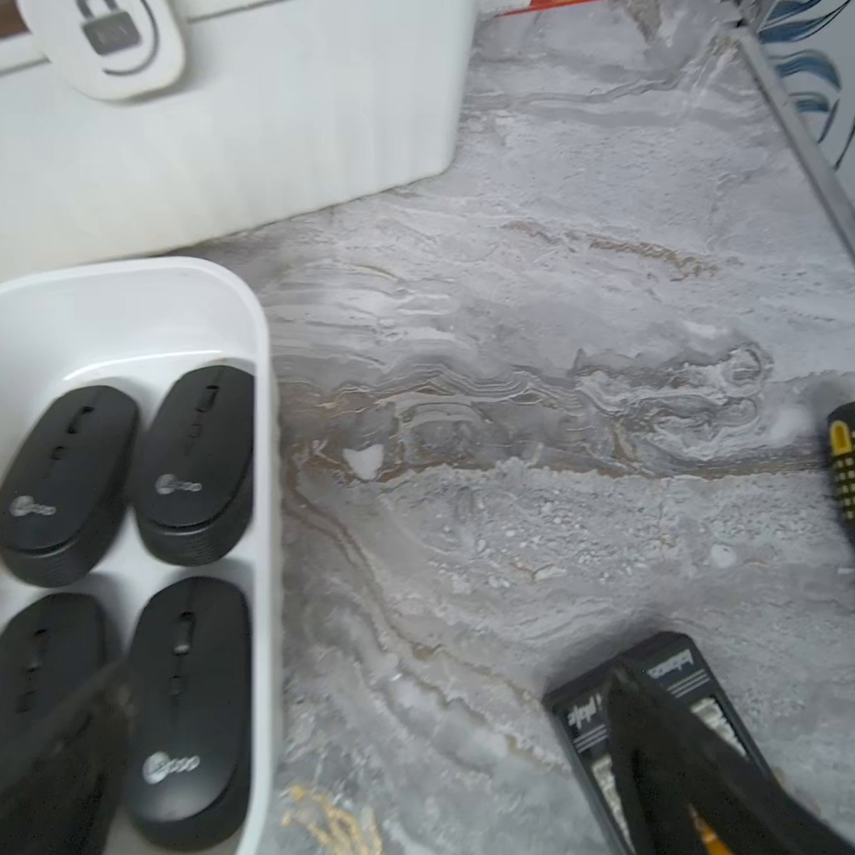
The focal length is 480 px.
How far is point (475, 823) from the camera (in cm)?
20.3
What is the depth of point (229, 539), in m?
0.228
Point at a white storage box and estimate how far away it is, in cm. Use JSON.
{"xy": [22, 176], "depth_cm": 22.9}
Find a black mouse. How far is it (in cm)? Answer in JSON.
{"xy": [193, 464], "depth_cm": 22.6}
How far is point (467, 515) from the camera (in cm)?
24.6
